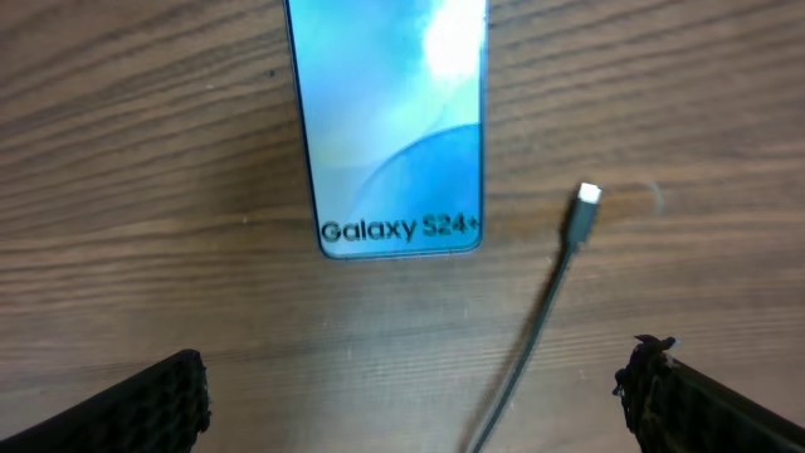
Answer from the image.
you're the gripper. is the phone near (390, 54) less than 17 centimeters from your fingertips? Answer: yep
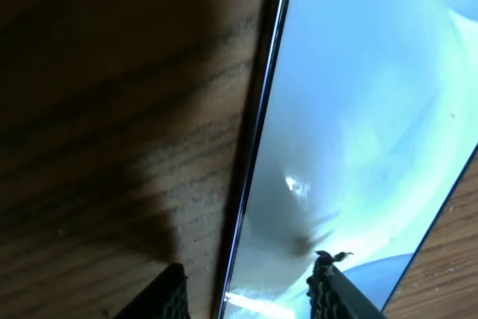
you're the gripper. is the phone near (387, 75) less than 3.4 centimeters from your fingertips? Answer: nope
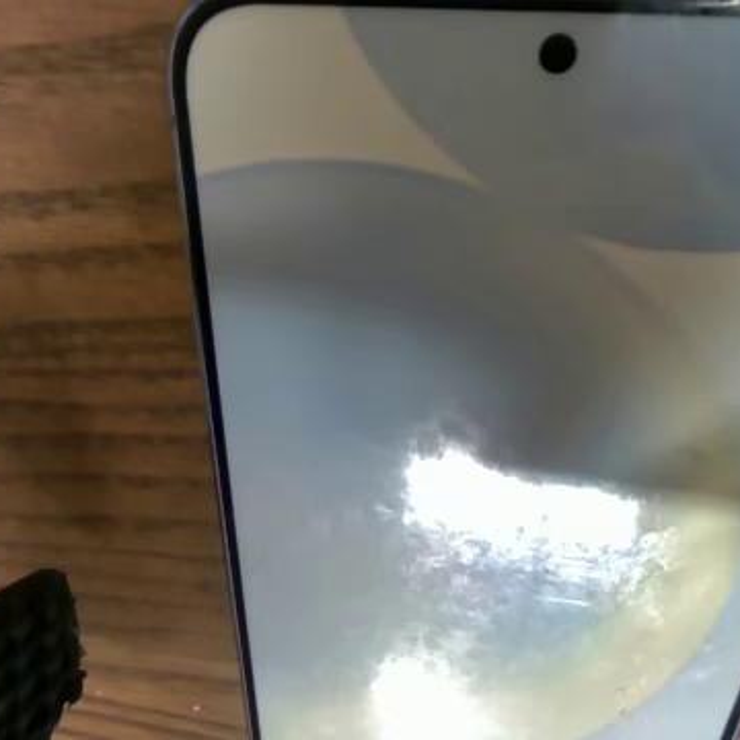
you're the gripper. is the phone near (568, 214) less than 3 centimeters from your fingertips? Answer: nope
